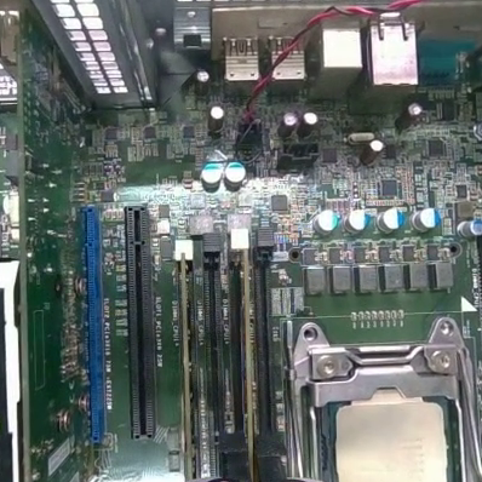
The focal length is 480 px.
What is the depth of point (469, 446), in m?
0.191
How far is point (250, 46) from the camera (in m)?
0.183
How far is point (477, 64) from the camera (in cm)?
19.6
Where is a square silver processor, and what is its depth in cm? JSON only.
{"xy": [392, 447], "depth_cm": 18.5}
